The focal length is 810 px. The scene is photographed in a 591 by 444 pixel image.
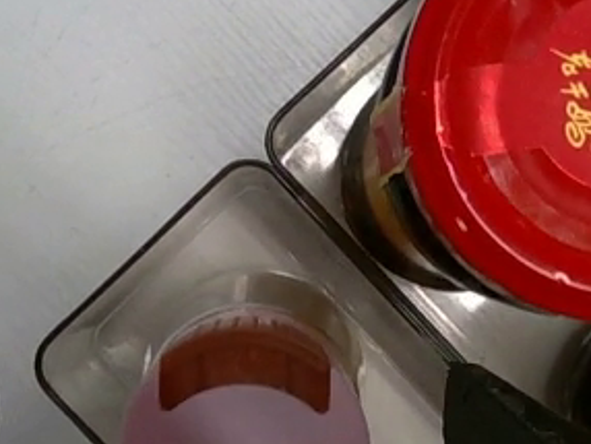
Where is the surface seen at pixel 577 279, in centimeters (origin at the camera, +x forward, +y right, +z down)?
(12.1, 4.1, 0.9)

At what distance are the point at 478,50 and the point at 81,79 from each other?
0.541 feet

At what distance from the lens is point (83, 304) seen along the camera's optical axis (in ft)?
0.75

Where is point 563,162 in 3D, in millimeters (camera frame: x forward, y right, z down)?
(122, 39, -9)

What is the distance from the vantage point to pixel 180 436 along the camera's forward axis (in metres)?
0.14

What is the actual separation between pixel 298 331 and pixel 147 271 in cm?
11.2

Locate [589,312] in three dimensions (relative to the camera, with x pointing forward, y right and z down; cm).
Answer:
(12.2, 4.4, 1.4)

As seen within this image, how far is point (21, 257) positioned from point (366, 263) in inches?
4.67

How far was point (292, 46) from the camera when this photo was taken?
25.9 cm

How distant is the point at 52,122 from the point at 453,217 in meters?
0.17

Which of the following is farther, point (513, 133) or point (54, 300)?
point (54, 300)

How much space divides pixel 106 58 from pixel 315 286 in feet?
0.32

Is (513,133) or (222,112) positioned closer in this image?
(513,133)

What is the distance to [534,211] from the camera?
0.12 meters

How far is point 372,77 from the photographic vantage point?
0.25 meters

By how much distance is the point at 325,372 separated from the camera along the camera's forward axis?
0.15 meters

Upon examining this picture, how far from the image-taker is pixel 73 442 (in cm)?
25.0

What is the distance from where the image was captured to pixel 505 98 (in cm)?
12.2

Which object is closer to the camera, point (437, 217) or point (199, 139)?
point (437, 217)

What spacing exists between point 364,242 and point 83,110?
101 millimetres

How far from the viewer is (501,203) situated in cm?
12.1
